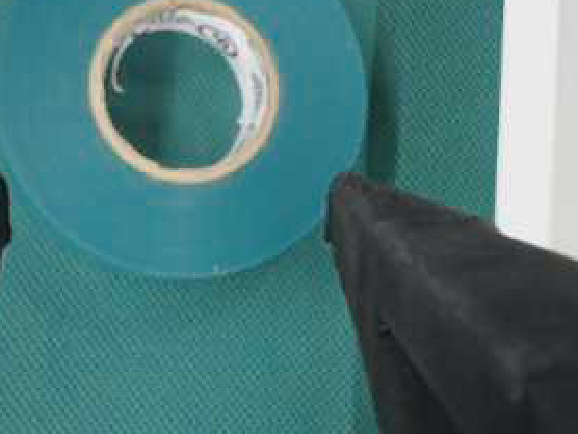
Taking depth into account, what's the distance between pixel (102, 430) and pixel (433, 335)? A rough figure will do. 0.16m
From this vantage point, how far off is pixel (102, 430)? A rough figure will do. 0.26m
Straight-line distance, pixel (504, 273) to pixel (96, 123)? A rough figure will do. 0.15m
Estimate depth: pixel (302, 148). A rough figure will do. 0.26m
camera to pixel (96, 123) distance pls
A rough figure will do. 0.25m
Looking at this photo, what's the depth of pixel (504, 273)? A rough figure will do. 0.11m
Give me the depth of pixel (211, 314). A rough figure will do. 0.27m
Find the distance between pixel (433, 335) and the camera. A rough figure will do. 0.12m
